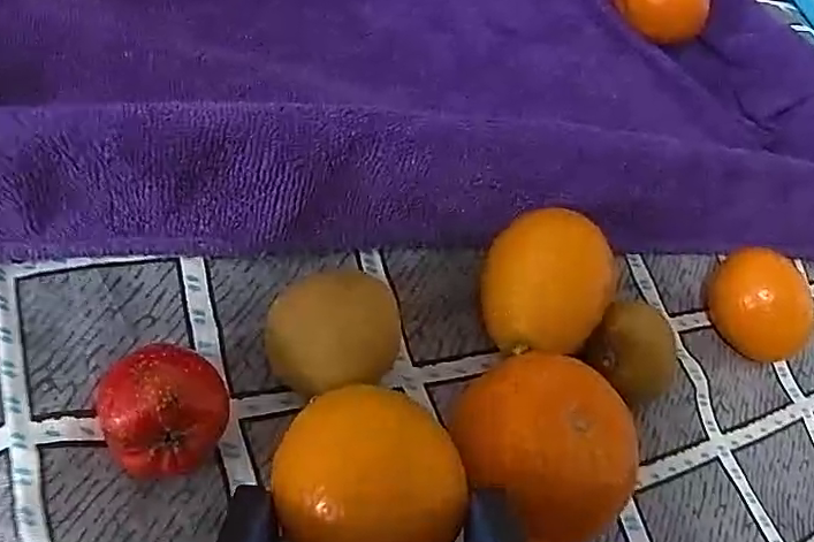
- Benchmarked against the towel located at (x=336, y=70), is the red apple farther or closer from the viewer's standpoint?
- closer
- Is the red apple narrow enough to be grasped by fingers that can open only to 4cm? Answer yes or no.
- yes
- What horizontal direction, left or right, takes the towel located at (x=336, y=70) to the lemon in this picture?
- right
